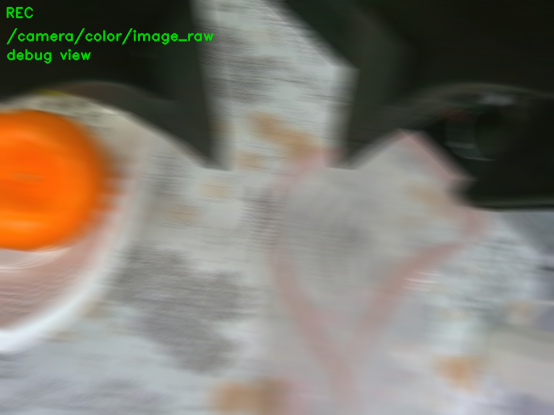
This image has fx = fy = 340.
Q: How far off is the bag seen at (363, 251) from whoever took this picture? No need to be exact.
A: Maybe 34cm.
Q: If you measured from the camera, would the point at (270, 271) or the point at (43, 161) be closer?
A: Should be the point at (43, 161).
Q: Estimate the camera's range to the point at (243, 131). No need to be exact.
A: Its depth is about 32cm.
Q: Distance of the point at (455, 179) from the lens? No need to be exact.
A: Approximately 21cm.
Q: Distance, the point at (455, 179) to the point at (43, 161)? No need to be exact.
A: Roughly 25cm.
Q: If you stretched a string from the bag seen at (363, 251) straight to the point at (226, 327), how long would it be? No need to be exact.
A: Approximately 15cm.
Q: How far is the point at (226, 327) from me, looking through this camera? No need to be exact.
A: Its depth is about 30cm.
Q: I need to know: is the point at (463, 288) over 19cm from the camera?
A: Yes
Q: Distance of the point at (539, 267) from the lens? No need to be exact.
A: That's 53cm.
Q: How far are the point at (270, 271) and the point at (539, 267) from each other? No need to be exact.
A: The distance is about 47cm.
